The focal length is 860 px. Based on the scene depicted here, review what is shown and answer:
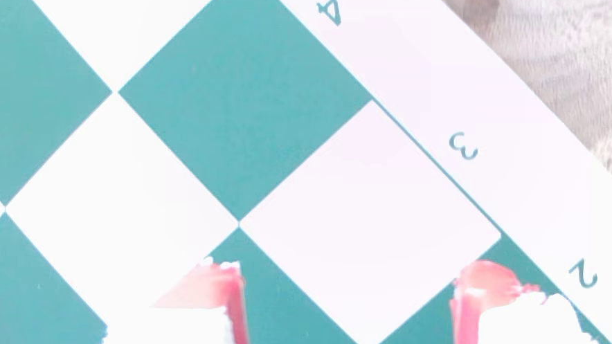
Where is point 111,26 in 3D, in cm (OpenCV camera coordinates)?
(-4.0, -2.9, 16.9)

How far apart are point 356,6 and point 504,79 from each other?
0.03 metres

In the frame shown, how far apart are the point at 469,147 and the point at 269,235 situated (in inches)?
1.69

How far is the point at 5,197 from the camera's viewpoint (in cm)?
17.4

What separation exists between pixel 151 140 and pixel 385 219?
49mm

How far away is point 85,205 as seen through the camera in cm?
17.3

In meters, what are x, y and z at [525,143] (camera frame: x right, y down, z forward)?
(0.043, -0.005, 0.164)

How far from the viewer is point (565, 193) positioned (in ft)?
0.54

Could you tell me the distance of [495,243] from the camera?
167 millimetres

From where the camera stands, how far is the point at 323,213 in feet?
0.55

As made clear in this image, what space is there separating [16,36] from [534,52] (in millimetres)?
108

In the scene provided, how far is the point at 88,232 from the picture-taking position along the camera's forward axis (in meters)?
0.17

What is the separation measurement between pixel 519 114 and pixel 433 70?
19 millimetres

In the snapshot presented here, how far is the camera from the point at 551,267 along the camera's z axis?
0.17 metres

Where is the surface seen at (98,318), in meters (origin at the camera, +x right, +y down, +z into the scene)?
(-0.045, 0.032, 0.175)

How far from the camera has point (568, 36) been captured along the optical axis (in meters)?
0.16

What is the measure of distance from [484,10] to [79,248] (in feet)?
0.32

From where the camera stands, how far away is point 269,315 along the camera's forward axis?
172 millimetres
